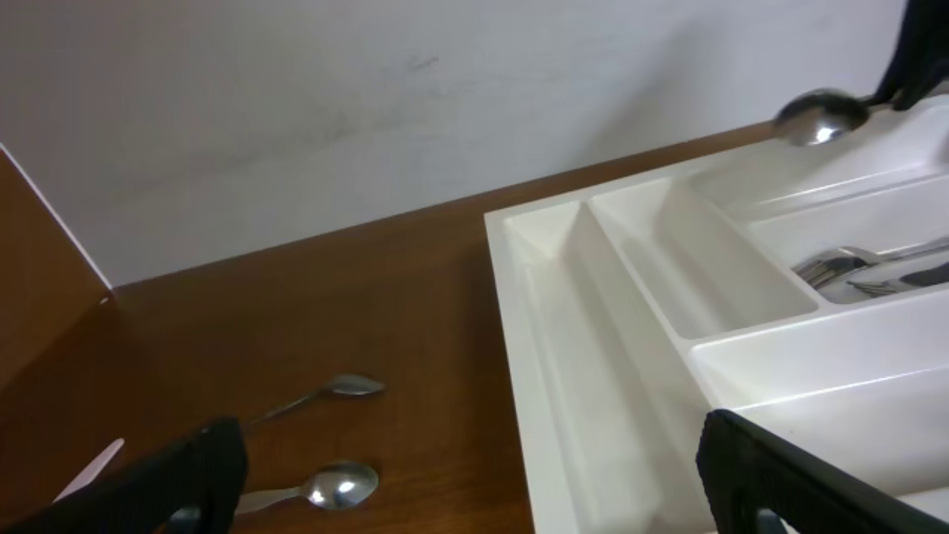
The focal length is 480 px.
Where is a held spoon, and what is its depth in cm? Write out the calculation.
Position in the image: (820, 116)
Opposite edges: (809, 93), (830, 140)
Size in pixels = √((830 − 809)² + (140 − 93)²) = 51 px
Actual size ≈ 3.8 cm
Depth = focal length × actual size / size in pixels = 480 × 3.8 / 51 = 35.8 cm
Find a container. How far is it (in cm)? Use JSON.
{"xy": [593, 327], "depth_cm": 36.5}
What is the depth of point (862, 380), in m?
0.265
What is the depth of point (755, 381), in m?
0.267
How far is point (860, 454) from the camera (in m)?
0.234
